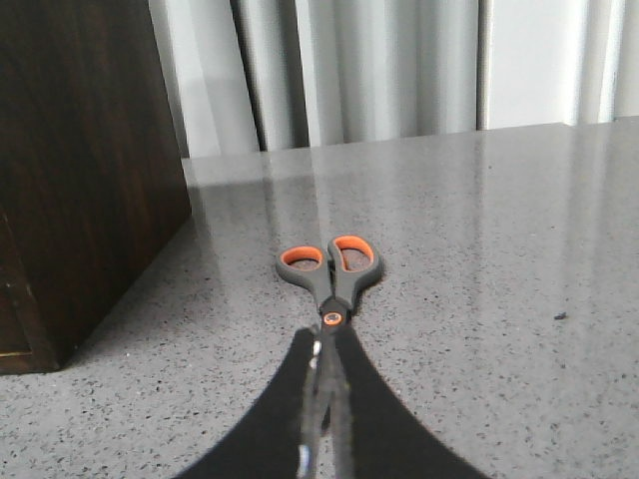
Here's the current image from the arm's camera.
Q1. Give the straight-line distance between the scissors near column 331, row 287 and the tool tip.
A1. Approx. 21.2 cm

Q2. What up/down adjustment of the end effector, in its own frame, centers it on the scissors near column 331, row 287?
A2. Down: 8.2 cm

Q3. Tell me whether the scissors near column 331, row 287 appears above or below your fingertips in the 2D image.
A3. Above

